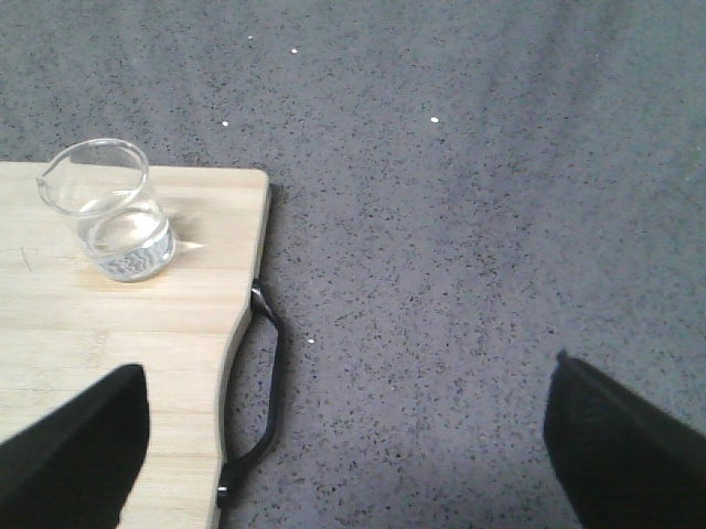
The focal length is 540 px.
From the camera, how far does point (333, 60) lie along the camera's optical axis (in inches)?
17.50

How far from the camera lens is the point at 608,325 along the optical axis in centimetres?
29.9

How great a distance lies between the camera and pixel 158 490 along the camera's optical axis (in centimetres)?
22.7

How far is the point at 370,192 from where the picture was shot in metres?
0.356

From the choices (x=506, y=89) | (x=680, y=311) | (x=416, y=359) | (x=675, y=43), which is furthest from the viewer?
(x=675, y=43)

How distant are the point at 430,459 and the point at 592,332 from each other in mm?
116

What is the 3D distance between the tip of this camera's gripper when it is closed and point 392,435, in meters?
0.155

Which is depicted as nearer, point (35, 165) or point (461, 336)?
point (461, 336)

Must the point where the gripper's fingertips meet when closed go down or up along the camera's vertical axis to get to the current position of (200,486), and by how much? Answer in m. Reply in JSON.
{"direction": "down", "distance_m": 0.066}

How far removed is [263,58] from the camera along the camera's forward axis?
1.454 feet

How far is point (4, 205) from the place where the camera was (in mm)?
321

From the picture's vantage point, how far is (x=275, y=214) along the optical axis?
343 millimetres

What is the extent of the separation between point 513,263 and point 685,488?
25.3cm

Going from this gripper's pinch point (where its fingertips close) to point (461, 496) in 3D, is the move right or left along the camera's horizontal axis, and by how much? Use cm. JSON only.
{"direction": "right", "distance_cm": 4.6}

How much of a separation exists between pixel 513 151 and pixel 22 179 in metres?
0.319

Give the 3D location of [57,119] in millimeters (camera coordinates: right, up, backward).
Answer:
(-217, 96, -395)

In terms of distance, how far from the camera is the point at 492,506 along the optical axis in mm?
243

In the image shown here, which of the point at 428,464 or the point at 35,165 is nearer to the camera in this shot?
the point at 428,464

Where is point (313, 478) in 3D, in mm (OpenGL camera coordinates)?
(-20, -103, -248)

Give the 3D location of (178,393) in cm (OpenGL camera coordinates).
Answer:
(-8.3, -6.6, -25.2)

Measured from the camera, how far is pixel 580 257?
327 mm

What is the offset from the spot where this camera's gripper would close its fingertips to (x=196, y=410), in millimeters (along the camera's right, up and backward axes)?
(-74, -40, -130)

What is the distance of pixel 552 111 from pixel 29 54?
41.7 cm

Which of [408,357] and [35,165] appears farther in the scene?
[35,165]

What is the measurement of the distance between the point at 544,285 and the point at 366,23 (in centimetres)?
29.2

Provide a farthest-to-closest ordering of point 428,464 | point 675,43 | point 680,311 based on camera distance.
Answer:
point 675,43 → point 680,311 → point 428,464

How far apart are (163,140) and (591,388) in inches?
13.81
